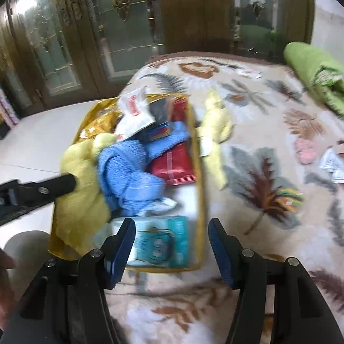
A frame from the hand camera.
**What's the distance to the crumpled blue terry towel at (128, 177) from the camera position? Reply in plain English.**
The distance from the camera to the crumpled blue terry towel at (128, 177) is 179 millimetres.

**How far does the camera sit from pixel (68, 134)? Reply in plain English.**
From the lens, pixel (68, 134) is about 1026 millimetres away.

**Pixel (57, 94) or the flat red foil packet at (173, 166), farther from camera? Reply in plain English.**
In this photo, of pixel (57, 94) and the flat red foil packet at (173, 166), the more distant one is pixel (57, 94).

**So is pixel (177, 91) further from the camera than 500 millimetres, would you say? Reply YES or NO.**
NO.

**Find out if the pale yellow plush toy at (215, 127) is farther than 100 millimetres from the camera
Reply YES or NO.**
YES.

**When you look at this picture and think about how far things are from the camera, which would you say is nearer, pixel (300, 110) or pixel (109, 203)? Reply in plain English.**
Comparing pixel (300, 110) with pixel (109, 203), the nearer to the camera is pixel (109, 203).

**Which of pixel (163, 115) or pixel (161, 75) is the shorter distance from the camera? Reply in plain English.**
Comparing pixel (163, 115) with pixel (161, 75), the nearer to the camera is pixel (163, 115).

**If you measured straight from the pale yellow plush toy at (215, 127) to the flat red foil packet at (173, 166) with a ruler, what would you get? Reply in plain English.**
The straight-line distance between the pale yellow plush toy at (215, 127) and the flat red foil packet at (173, 166) is 95 millimetres.

